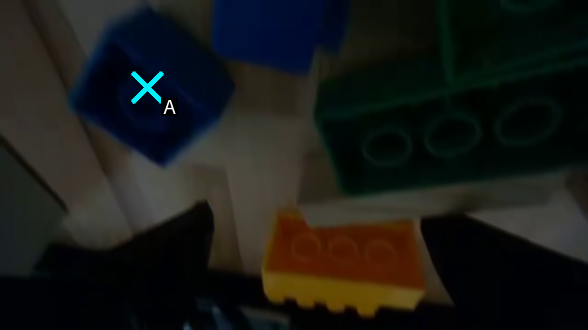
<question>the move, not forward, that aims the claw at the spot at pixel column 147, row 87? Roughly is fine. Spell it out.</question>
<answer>left by five centimetres / up by five centimetres</answer>
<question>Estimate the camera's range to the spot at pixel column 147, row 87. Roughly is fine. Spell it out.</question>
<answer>eight centimetres</answer>
